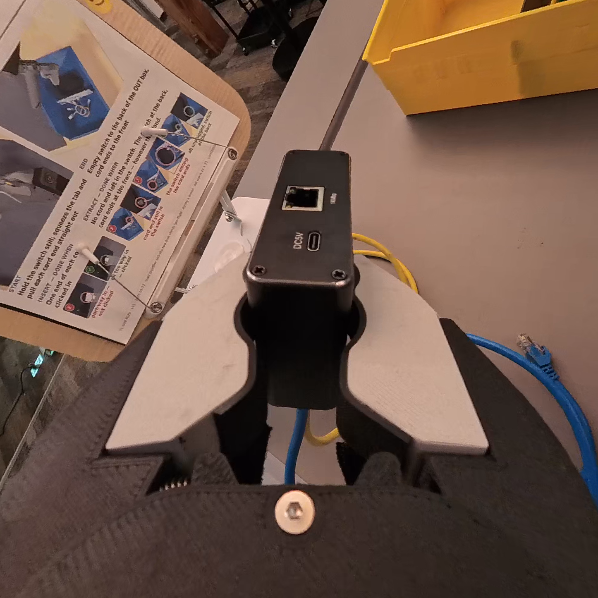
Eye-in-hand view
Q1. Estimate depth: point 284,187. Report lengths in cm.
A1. 11.0 cm.

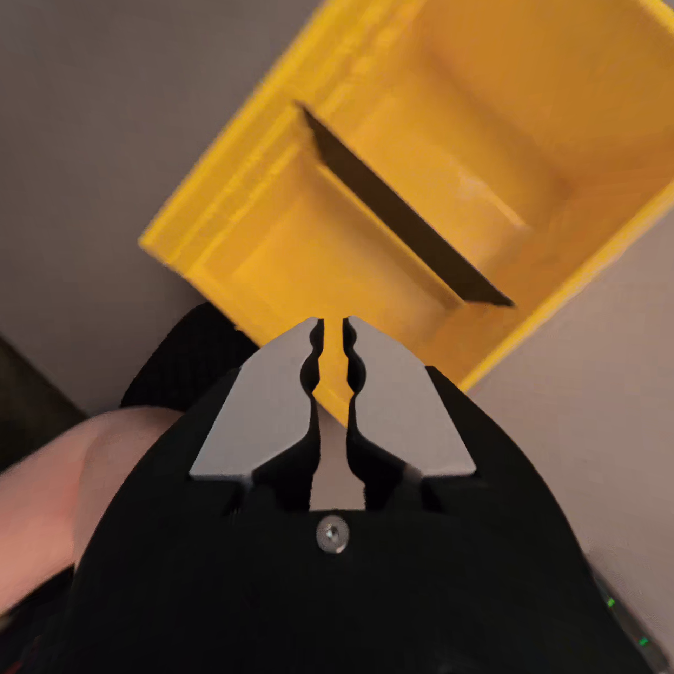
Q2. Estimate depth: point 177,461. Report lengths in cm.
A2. 6.6 cm.

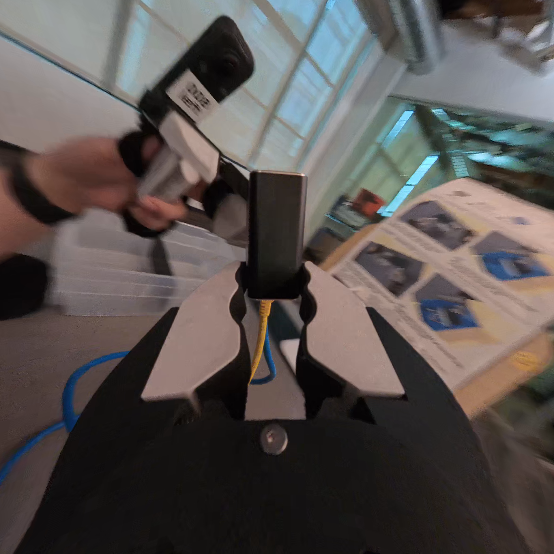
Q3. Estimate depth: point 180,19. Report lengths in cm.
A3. 197.4 cm.

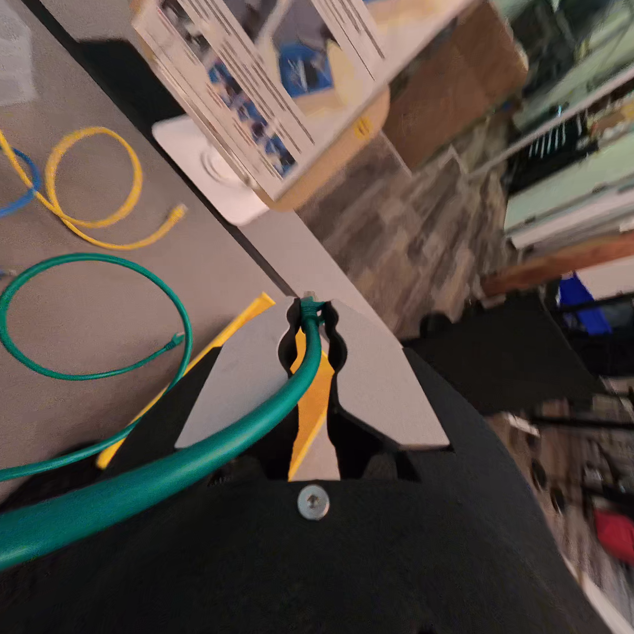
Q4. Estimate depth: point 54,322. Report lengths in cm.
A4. 35.6 cm.

